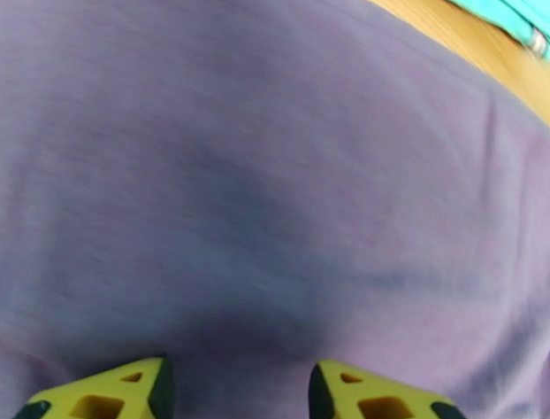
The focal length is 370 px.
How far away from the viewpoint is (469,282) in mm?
143

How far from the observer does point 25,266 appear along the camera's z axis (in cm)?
8.2

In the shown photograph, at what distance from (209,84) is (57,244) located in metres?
0.06

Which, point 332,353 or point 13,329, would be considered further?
point 332,353

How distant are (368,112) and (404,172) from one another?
2.6 centimetres

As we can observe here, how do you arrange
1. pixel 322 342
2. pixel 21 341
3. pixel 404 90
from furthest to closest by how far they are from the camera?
1. pixel 404 90
2. pixel 322 342
3. pixel 21 341

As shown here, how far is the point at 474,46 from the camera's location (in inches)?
6.49

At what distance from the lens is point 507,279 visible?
0.16 m

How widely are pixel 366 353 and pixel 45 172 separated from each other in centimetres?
11.6

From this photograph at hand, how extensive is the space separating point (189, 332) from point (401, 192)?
8.7 centimetres

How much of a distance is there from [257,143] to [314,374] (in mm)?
66

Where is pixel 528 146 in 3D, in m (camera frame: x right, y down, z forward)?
(0.153, -0.035, 0.178)

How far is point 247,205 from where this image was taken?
0.10m

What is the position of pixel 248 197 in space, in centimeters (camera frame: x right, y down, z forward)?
(-0.7, -0.3, 10.3)

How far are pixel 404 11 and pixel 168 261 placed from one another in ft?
0.47

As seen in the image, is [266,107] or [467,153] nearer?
[266,107]

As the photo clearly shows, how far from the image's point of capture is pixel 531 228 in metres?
0.17

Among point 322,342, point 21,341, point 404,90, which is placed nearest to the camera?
point 21,341

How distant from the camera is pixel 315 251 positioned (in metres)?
0.11

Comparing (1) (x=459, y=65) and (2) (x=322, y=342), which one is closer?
(2) (x=322, y=342)

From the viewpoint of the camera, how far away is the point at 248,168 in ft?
0.35

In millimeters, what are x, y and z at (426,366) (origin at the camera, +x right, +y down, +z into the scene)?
(63, 64, 131)

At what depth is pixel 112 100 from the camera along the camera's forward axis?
0.10m
